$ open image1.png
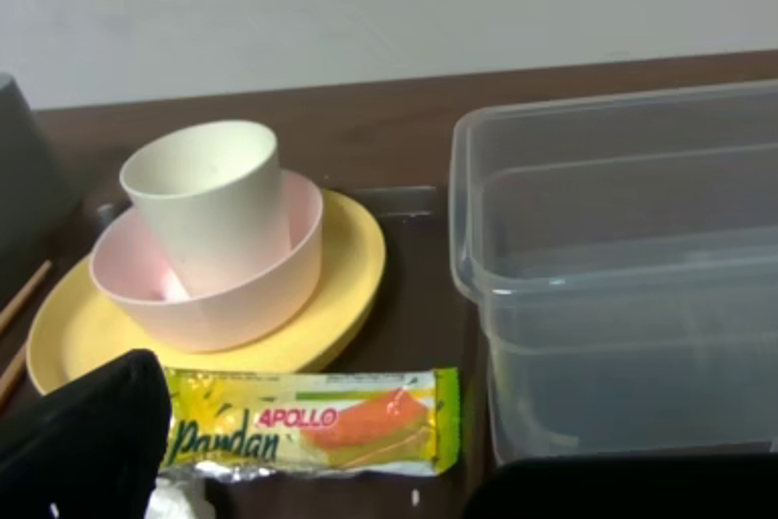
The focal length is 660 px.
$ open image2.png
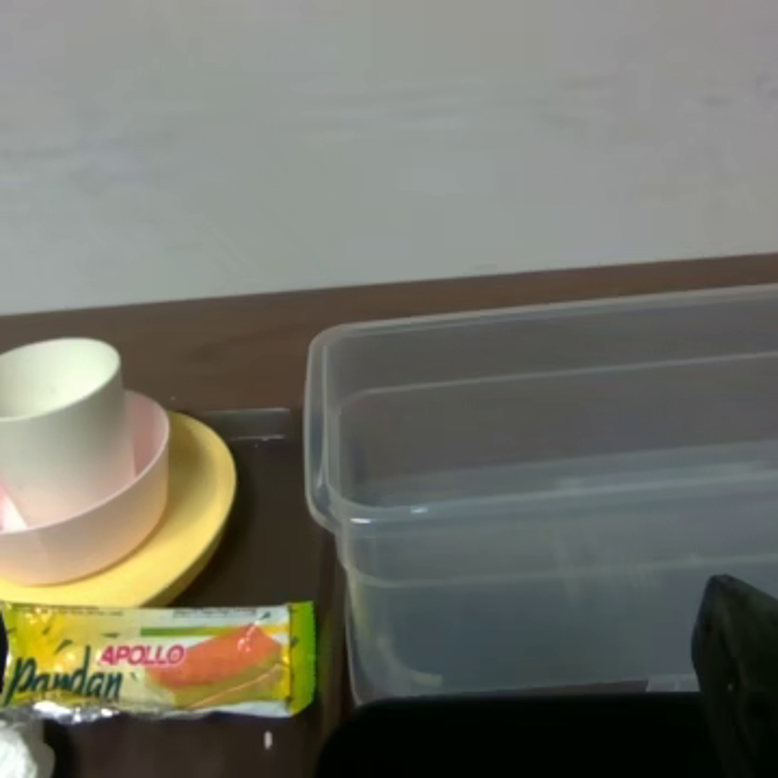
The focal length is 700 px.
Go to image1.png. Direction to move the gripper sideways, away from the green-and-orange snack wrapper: right.
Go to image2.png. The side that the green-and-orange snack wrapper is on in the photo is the left.
